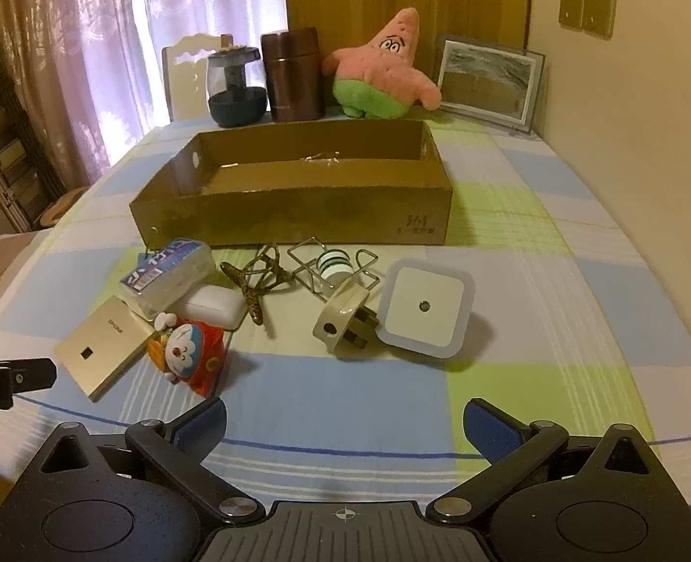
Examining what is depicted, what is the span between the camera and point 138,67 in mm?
1335

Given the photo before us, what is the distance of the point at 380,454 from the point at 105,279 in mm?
350

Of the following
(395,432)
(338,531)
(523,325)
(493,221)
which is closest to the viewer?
(338,531)

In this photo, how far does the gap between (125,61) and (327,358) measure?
1.867 metres

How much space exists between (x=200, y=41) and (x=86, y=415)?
1421 mm

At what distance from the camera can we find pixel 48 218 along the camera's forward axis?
5.178ft

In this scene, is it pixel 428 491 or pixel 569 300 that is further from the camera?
pixel 569 300

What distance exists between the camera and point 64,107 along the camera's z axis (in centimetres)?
141.3

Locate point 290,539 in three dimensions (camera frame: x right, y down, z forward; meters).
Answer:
(-0.009, 0.040, 0.046)

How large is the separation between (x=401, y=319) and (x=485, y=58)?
630 millimetres

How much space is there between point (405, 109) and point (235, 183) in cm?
35.8

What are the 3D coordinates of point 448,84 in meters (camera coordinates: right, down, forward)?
(0.209, -0.409, 0.658)

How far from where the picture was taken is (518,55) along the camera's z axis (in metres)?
0.559

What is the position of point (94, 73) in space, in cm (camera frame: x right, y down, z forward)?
(-126.4, -109.7, 131.3)

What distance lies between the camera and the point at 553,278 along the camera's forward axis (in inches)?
13.03

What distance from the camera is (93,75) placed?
1.318 meters

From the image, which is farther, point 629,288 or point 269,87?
point 269,87

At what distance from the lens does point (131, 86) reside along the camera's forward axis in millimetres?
1401

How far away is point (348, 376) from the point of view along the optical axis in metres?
0.261

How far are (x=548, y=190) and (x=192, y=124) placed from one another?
2.393 ft

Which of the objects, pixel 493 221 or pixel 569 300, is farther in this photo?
pixel 493 221

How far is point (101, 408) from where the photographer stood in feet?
0.784

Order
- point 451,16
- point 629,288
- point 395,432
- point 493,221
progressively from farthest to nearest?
1. point 451,16
2. point 493,221
3. point 629,288
4. point 395,432
